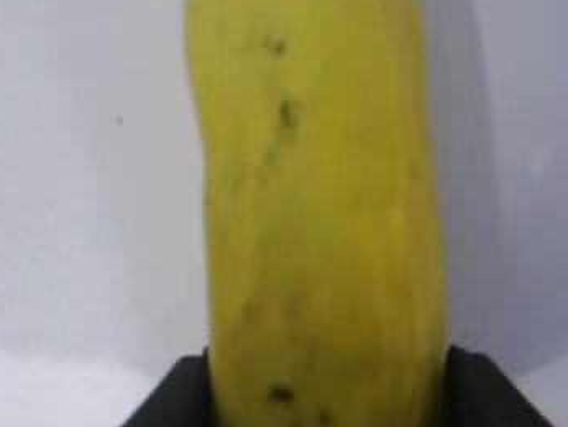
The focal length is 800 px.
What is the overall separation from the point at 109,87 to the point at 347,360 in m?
0.068

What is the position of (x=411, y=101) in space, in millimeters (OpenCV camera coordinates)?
(17, -15, 107)

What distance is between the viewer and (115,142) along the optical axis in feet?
0.455

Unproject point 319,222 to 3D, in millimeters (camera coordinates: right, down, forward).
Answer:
(4, 1, 96)

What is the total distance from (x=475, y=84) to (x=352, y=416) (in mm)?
61

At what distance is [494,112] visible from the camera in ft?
0.427

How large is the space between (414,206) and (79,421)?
7.6 centimetres

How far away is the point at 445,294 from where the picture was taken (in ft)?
0.429

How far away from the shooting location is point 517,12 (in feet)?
0.421

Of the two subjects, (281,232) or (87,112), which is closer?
(281,232)

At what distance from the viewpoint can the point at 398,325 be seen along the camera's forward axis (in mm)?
98

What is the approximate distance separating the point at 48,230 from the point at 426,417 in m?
0.073

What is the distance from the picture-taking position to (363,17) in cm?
9.9

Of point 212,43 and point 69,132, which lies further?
point 69,132

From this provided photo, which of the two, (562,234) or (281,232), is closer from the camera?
(281,232)

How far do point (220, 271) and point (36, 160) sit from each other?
5.5 centimetres

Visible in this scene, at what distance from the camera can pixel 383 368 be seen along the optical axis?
9.7 cm

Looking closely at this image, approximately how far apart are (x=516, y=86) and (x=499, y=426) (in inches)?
2.37

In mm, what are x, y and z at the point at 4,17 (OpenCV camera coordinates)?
(-46, -32, 139)

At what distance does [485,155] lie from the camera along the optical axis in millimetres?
131

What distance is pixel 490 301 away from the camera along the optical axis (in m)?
0.133
